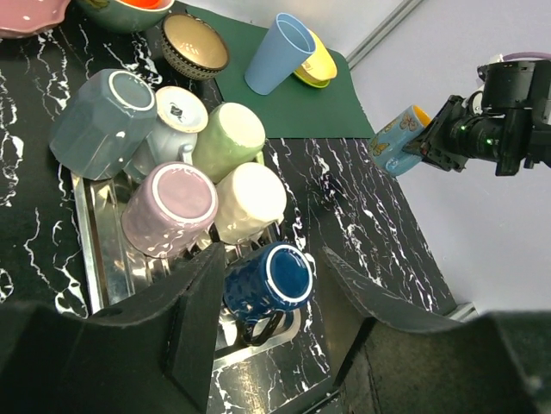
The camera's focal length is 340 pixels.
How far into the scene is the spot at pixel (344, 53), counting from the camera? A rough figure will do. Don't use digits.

Ninety-six centimetres.

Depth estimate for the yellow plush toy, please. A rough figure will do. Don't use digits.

No yellow plush toy visible.

